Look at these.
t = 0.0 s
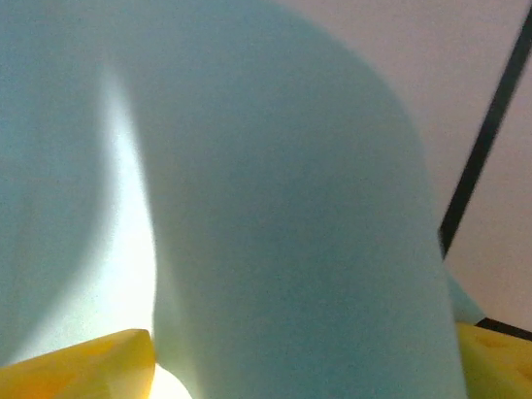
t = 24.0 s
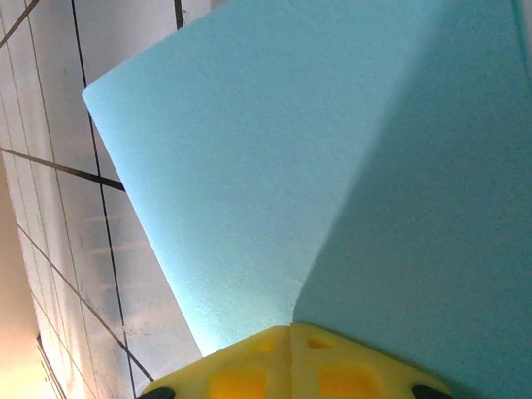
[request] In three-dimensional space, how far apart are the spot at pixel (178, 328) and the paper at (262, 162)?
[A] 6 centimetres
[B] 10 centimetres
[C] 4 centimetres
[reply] [B]
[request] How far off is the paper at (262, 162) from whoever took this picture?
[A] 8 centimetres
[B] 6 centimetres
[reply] [A]
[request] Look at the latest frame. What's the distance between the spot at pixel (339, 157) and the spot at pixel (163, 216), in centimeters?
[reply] 7 centimetres.
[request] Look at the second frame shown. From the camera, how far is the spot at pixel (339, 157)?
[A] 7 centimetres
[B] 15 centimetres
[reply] [A]
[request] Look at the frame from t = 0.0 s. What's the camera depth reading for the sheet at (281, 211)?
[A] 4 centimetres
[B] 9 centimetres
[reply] [B]
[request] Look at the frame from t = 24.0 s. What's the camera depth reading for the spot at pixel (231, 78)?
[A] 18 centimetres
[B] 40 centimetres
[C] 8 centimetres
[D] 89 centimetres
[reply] [C]
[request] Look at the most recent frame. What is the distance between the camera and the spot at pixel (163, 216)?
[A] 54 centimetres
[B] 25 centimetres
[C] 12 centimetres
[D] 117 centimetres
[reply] [C]
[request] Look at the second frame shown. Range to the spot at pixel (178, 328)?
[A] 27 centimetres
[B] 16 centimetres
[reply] [B]
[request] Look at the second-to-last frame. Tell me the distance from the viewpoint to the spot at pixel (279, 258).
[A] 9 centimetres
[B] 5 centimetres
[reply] [A]
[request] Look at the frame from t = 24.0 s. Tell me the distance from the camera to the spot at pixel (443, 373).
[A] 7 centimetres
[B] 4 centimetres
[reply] [A]
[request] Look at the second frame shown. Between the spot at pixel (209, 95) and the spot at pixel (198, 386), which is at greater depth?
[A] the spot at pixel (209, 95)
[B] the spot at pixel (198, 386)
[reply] [A]
